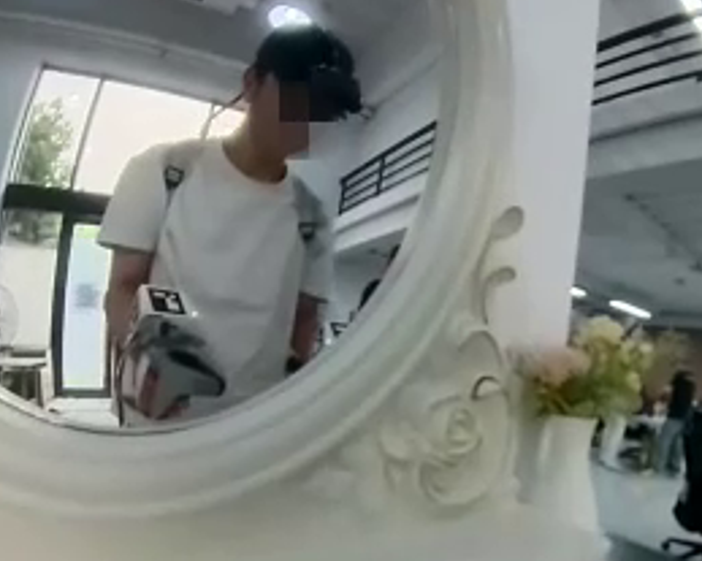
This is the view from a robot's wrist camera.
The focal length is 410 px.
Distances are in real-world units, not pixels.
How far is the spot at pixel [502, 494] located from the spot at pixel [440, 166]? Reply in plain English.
Between the spot at pixel [502, 494] and the spot at pixel [440, 166], the distance is 377 mm.

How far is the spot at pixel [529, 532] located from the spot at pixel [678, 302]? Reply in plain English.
Between the spot at pixel [529, 532] and the spot at pixel [678, 302], the distance is 5230 mm.

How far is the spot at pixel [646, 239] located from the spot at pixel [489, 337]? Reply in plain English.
Between the spot at pixel [646, 239] and the spot at pixel [489, 337], the distance is 4414 mm.

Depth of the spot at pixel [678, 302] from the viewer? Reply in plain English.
From the lens, the spot at pixel [678, 302] is about 4015 mm away.

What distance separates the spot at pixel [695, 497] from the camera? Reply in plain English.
The estimated depth of the spot at pixel [695, 497] from the camera is 2018 mm.

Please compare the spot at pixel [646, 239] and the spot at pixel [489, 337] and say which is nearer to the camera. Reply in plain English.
Of the spot at pixel [646, 239] and the spot at pixel [489, 337], the one in front from the camera's view is the spot at pixel [489, 337].

